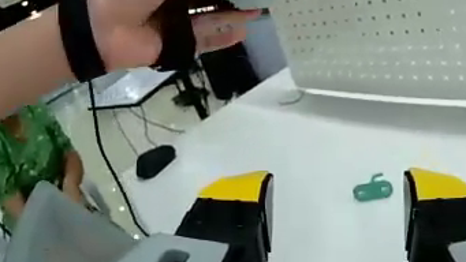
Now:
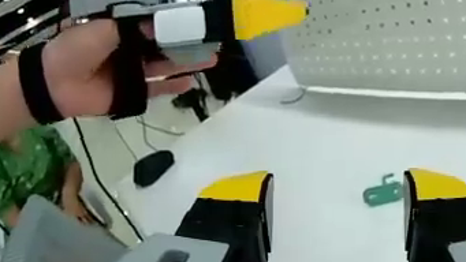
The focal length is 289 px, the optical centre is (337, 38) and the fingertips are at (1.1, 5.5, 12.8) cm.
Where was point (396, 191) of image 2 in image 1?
[384, 189]
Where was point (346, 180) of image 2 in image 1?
[341, 180]
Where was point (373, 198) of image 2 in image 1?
[362, 194]
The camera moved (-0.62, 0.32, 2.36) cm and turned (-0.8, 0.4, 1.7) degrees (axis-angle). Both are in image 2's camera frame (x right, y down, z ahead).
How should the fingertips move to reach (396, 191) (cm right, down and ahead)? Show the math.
Match in image 1: (384, 189)
Lens distortion: too large to triangulate
Estimated depth ≈ 26.4 cm
Right of the camera ≈ 6.0 cm
Down from the camera ≈ 15.8 cm
From the fingertips = (right, down, depth) − fingertips = (6.0, 15.8, 26.4) − (1.1, 5.5, 12.8) = (4.9, 10.3, 13.6) cm
Between the fingers? no
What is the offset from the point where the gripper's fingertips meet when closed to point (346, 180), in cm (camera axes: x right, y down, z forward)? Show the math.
Match in image 1: (341, 180)
Lens distortion: too large to triangulate
Estimated depth ≈ 31.9 cm
Right of the camera ≈ 1.0 cm
Down from the camera ≈ 17.2 cm
From the fingertips = (right, down, depth) − fingertips = (1.0, 17.2, 31.9) − (1.1, 5.5, 12.8) = (-0.1, 11.7, 19.1) cm
Between the fingers? no
